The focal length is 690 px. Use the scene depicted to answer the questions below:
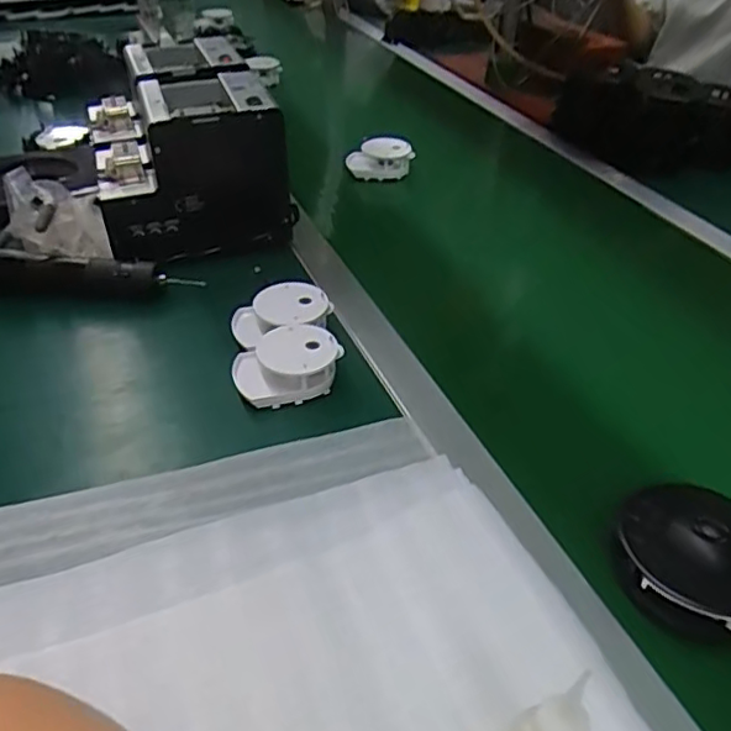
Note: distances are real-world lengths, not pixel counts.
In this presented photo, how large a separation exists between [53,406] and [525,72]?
3.330 ft

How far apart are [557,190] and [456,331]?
397 mm

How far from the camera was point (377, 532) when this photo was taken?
17.25 inches

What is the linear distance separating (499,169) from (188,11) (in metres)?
1.030

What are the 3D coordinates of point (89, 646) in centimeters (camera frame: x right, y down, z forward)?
(-15.1, 15.4, 37.9)

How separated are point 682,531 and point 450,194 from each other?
1037 mm

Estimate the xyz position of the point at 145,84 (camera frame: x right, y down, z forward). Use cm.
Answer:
(-22.5, -28.6, 70.5)

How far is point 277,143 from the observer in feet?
2.188

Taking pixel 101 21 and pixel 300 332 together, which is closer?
pixel 300 332

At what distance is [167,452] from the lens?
1.645 feet

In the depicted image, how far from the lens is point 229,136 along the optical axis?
65.6 cm

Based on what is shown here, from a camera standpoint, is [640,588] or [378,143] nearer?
[640,588]

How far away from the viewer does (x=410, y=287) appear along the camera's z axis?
5.086 ft

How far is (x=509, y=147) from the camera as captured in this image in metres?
1.252

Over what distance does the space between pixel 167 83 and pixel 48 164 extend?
220mm

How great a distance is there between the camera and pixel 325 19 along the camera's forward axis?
1751 mm

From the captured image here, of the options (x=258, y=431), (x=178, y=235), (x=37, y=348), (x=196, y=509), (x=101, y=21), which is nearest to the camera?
(x=196, y=509)

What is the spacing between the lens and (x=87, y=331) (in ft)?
2.004

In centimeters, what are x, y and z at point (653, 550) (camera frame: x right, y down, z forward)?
(17.2, 11.0, 41.2)

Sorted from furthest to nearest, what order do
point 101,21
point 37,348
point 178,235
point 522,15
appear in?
point 101,21
point 522,15
point 178,235
point 37,348

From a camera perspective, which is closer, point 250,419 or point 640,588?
point 640,588

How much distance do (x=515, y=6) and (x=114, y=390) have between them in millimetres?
948

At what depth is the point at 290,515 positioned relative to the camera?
0.453 metres
